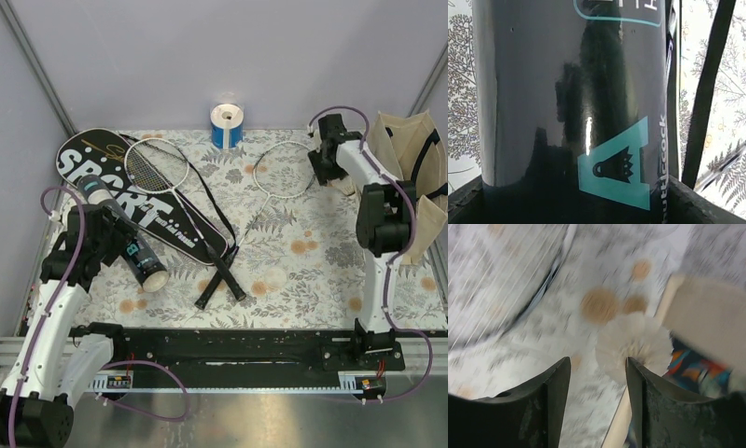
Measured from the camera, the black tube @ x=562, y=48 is 9.7 centimeters away.
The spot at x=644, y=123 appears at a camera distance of 10.6 centimeters.
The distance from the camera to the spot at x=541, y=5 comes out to 9.6 centimeters.
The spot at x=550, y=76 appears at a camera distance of 9.7 centimeters.
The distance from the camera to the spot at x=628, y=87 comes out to 10.3 centimeters.
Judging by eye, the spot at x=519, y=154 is 9.9 centimeters from the camera.
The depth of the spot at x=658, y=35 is 11.2 centimeters.
